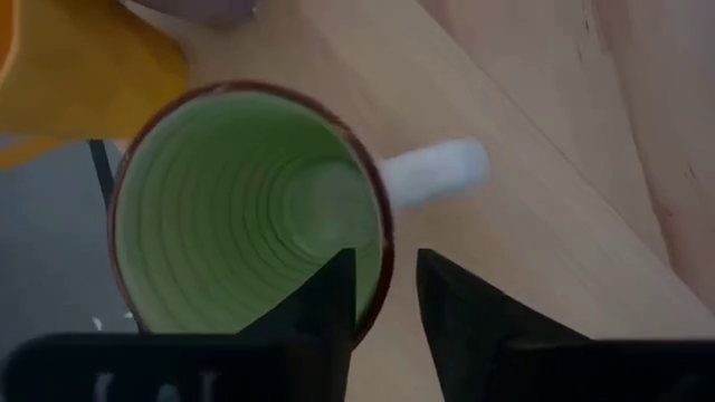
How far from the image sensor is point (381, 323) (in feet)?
0.639

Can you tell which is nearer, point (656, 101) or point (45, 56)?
point (45, 56)

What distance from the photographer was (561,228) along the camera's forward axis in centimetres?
17.5

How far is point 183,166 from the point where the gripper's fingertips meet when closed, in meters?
0.077

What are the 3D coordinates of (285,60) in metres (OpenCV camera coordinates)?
(-0.042, -0.081, 0.203)

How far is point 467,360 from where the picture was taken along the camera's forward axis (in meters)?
0.071

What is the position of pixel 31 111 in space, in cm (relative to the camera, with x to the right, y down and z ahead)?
(-13.2, -3.8, 14.4)

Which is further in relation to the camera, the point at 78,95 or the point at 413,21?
the point at 413,21

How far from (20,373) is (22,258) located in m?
1.915

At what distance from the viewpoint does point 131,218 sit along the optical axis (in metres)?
0.108

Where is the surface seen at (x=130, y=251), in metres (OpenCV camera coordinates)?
(-0.069, 0.014, 0.107)

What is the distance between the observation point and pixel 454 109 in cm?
18.4

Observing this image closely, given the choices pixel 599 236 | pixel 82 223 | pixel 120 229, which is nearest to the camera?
pixel 120 229

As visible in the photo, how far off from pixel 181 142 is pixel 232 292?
2.26 inches

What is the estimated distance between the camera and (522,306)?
0.070 m

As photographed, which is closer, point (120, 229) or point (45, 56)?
point (120, 229)

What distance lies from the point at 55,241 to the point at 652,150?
180.0cm

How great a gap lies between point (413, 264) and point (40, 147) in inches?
8.15

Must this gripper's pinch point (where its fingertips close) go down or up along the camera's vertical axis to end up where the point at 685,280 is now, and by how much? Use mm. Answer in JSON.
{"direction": "down", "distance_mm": 43}

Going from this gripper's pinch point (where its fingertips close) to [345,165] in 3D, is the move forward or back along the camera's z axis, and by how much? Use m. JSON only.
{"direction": "forward", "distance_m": 0.072}

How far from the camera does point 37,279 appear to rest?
1.415 meters

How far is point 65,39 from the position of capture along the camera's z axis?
0.468ft

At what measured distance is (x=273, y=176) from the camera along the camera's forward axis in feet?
0.546

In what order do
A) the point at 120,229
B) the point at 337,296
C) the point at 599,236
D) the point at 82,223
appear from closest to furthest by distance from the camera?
the point at 337,296 → the point at 120,229 → the point at 599,236 → the point at 82,223

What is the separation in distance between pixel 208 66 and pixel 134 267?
0.148 meters

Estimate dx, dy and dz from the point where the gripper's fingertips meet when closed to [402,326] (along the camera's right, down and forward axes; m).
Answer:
(0.013, 0.046, 0.083)

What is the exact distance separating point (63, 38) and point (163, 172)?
8.2 centimetres
